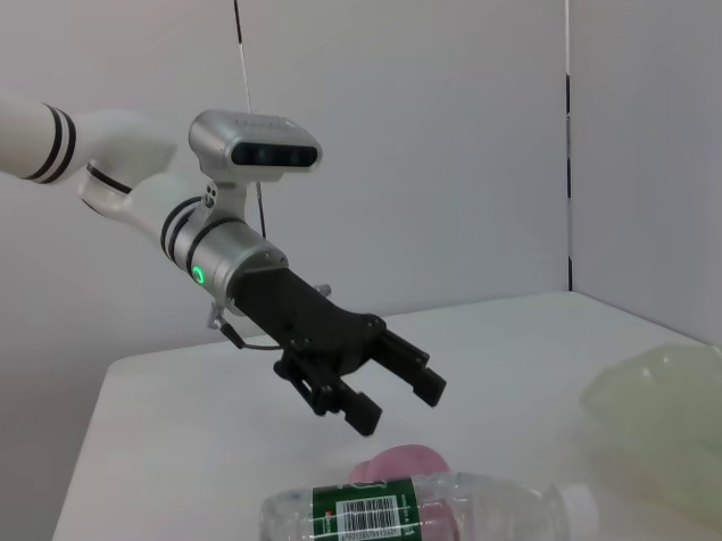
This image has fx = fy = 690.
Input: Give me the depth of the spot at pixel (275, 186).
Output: 827 millimeters
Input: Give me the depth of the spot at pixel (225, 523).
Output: 454 millimeters
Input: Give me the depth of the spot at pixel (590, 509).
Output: 365 millimeters
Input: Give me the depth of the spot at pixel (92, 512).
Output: 482 millimeters
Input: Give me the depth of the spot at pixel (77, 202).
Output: 782 millimeters
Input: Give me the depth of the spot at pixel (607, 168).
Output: 815 millimeters
